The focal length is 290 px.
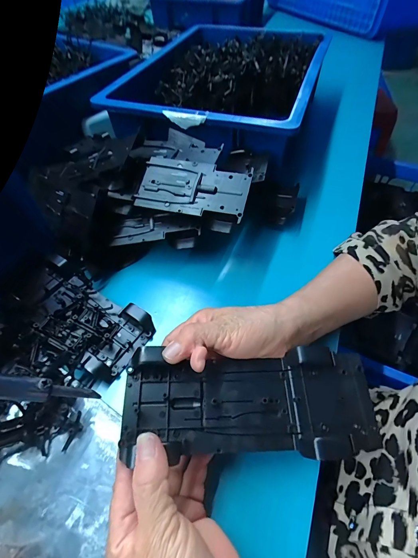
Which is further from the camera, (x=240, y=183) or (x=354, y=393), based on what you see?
(x=240, y=183)

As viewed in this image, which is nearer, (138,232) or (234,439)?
(234,439)

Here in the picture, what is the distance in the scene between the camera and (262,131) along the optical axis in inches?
15.21

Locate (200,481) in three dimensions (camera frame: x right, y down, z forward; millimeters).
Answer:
(-6, 152, 220)

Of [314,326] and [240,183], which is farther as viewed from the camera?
[240,183]

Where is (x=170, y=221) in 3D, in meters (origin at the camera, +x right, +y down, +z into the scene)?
(-0.048, -0.071, 0.360)

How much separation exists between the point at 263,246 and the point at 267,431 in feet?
0.883

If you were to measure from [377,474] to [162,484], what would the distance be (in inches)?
7.30

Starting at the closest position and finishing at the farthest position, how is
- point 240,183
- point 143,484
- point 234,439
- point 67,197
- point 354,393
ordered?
point 143,484
point 234,439
point 354,393
point 240,183
point 67,197

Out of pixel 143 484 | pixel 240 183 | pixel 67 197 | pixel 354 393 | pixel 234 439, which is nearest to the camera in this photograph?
pixel 143 484

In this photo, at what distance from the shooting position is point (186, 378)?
0.782 ft

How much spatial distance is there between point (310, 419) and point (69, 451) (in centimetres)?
20.2

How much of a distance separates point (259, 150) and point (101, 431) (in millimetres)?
393

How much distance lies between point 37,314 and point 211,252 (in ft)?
0.733

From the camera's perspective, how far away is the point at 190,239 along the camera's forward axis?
0.360 m

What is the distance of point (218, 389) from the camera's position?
0.776 feet

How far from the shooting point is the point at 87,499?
0.230m

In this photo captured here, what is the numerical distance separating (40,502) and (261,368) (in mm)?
204

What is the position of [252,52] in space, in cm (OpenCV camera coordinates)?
(8.7, -45.2, 58.4)

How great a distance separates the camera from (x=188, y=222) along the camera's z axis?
354 millimetres

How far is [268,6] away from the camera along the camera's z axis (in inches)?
50.87

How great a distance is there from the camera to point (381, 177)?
1.127 meters

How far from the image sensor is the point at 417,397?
0.242 m
